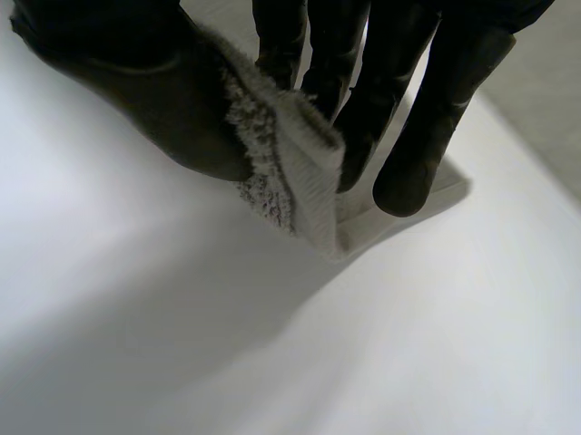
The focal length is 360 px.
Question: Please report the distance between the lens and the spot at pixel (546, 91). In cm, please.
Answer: about 55 cm

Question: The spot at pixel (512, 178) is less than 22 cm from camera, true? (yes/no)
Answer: no

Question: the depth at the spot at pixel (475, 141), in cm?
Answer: about 53 cm

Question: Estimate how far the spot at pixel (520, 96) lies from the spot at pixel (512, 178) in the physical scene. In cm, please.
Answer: about 16 cm

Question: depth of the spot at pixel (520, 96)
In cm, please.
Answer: about 57 cm

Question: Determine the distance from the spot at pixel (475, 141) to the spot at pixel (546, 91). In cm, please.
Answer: about 14 cm

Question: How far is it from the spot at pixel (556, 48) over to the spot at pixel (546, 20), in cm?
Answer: about 4 cm

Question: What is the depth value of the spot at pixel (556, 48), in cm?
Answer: about 52 cm

